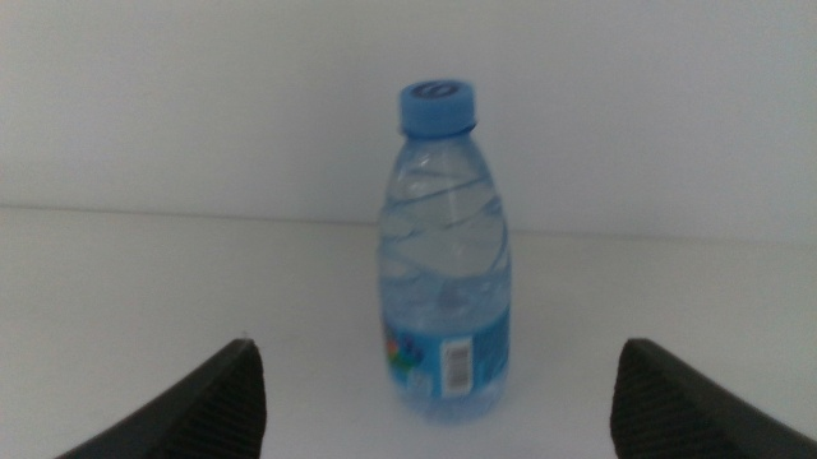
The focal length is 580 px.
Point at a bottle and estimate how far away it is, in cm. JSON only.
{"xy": [427, 313], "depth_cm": 26.8}
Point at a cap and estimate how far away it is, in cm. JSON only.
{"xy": [438, 100], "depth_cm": 23.4}
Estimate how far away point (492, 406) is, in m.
0.308
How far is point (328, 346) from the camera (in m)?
0.362
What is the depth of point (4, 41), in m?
0.469
